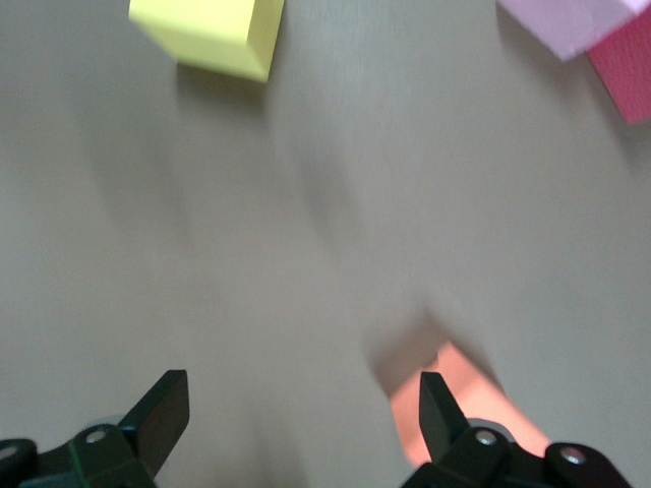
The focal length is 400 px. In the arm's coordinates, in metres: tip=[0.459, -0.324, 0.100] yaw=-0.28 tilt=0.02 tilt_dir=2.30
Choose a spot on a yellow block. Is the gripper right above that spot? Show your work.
Yellow block: pixel (227, 36)
Where the gripper would land: (317, 326)
Offset right in the image ~ -0.039 m
Offset up in the image ~ 0.168 m
Image right, in the arm's axes = (cos(yaw), sin(yaw)) = (cos(-0.28), sin(-0.28)) = (0.961, -0.276)
Image up, in the arm's axes = (-sin(yaw), cos(yaw)) = (0.276, 0.961)
Move = offset right * image right + offset up * image up = -0.039 * (0.961, -0.276) + 0.168 * (0.276, 0.961) = (0.009, 0.172) m
Goal = tip + move = (0.459, -0.324) + (0.009, 0.172) = (0.468, -0.152) m
Distance to move = sqrt(0.009**2 + 0.172**2) = 0.172 m
Lined up (within 0.02 m)? 0.172 >= 0.02, so no
